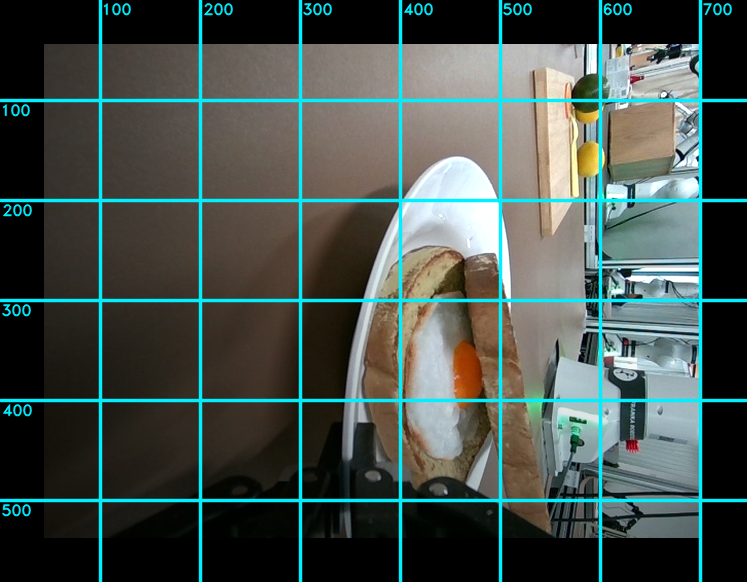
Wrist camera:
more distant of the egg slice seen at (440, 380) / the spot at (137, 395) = egg slice seen at (440, 380)
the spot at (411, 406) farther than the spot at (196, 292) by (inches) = 2
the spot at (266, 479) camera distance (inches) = 6
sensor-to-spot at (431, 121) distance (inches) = 11
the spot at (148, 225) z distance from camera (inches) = 4
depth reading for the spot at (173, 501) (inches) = 5
